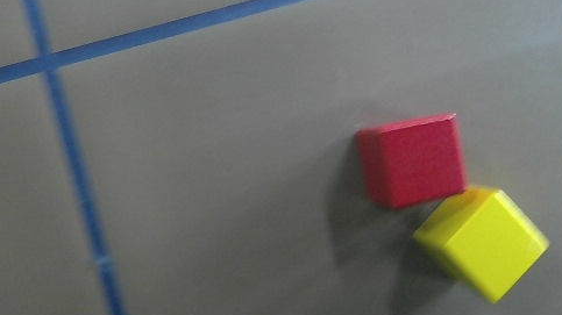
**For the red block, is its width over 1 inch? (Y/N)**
Y

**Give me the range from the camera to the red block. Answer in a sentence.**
The depth of the red block is 12.8 inches.

